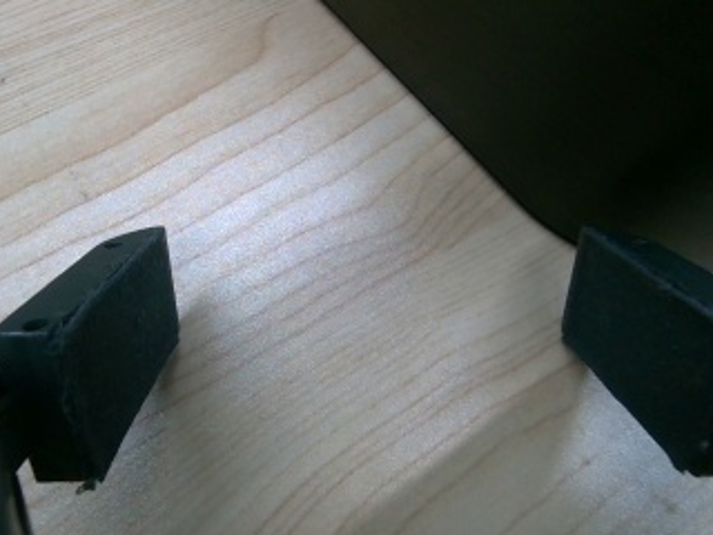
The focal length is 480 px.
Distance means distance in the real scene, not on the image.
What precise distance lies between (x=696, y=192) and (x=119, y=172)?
0.117 metres

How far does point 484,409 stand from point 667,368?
0.035 m

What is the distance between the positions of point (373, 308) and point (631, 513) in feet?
0.198

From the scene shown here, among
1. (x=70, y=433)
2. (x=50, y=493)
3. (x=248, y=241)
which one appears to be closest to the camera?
(x=70, y=433)

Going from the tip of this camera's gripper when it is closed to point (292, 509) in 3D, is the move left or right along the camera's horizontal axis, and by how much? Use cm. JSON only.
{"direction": "left", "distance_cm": 1.7}

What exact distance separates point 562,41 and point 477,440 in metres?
0.072

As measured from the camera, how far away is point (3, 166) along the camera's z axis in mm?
111

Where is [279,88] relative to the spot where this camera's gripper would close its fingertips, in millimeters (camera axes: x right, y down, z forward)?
(-26, -53, 13)

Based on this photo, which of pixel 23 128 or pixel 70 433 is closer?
pixel 70 433

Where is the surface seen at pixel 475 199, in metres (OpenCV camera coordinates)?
(0.028, -0.016, 0.115)

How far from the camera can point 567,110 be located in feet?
0.287

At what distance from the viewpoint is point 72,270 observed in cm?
7.3

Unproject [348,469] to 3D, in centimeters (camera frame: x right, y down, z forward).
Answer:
(-0.2, 3.7, 8.9)

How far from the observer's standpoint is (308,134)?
0.393 feet

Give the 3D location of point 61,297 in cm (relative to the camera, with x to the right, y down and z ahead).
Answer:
(-4.1, 0.4, 6.5)

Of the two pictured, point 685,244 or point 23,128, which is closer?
point 685,244

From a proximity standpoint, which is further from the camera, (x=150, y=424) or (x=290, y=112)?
(x=290, y=112)

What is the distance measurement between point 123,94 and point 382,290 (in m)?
0.084

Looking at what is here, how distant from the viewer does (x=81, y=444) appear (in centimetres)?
6.3

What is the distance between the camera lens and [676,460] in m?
0.069

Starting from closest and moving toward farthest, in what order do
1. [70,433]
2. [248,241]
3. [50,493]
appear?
[70,433], [50,493], [248,241]

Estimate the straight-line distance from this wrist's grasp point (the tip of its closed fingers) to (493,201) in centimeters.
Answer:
3.4

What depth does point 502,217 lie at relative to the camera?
0.370ft

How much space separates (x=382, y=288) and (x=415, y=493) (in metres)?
0.040

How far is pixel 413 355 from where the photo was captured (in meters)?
0.099

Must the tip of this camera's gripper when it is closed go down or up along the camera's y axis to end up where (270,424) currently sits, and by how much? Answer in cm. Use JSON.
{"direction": "down", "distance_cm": 2.4}

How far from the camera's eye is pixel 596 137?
85mm
